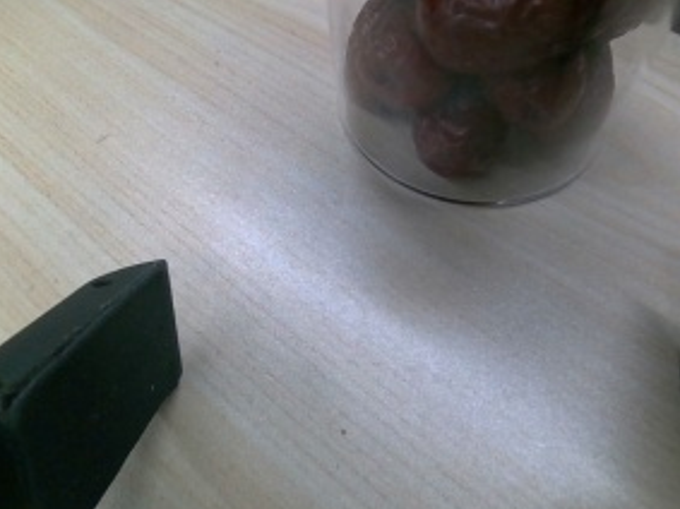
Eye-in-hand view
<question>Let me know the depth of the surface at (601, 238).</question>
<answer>The depth is 4.1 inches.</answer>
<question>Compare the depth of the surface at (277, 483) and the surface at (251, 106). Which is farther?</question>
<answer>It's the surface at (251, 106).</answer>
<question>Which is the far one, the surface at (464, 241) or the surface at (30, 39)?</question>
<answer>The more distant is the surface at (30, 39).</answer>
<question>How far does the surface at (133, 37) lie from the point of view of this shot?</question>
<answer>I'd say 5.6 inches.</answer>
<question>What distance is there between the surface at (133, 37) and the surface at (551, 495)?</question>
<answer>About 5.7 inches, straight-line.</answer>
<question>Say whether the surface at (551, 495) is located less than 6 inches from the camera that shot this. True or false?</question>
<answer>True</answer>
